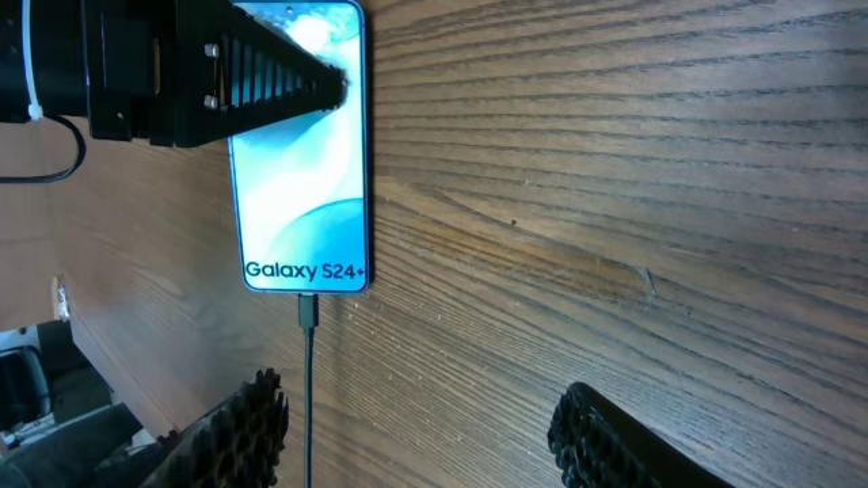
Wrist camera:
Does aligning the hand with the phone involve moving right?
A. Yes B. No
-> B.
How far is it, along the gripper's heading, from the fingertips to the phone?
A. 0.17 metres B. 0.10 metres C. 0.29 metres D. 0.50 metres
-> A.
